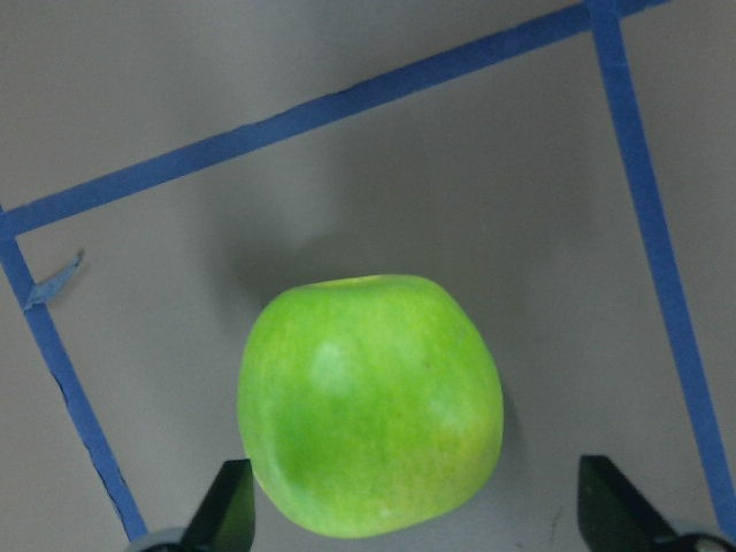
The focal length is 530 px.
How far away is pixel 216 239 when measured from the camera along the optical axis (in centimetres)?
20.2

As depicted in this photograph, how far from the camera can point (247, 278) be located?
20.5 centimetres

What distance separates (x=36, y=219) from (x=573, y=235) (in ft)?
0.664

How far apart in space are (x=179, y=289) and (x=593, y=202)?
0.160 m

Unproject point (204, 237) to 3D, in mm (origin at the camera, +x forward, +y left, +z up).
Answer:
(202, 63, 15)

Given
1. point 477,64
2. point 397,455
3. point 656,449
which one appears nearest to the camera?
point 397,455

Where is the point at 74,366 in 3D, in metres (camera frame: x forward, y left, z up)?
(0.212, 0.118, -0.035)

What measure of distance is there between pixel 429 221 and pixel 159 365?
120 mm

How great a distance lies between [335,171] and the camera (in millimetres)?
197

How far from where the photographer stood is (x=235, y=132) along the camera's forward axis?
0.638 feet

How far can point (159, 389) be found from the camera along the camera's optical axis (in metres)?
0.214

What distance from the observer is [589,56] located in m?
0.189

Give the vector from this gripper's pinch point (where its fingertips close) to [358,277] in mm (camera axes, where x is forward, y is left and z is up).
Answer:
(45, 17, 58)

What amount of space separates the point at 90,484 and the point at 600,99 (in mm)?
251

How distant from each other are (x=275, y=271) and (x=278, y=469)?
8.3cm

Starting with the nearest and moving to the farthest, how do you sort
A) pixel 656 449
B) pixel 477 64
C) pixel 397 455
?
pixel 397 455, pixel 477 64, pixel 656 449

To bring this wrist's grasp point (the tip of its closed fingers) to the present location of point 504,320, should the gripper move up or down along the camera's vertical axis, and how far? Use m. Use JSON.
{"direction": "up", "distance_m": 0.041}

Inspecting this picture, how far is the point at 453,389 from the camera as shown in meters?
0.140

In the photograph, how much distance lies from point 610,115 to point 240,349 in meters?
0.164

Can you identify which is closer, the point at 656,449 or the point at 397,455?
the point at 397,455

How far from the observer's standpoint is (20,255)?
0.666ft

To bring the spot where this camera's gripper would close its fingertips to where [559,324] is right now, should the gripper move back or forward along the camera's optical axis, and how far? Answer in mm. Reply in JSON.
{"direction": "forward", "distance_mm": 47}

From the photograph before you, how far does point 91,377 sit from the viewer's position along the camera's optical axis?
0.213 m

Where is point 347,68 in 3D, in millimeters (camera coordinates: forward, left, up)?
(190, 8, 75)

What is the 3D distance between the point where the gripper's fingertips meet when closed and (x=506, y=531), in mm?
93

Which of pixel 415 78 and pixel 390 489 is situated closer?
pixel 390 489
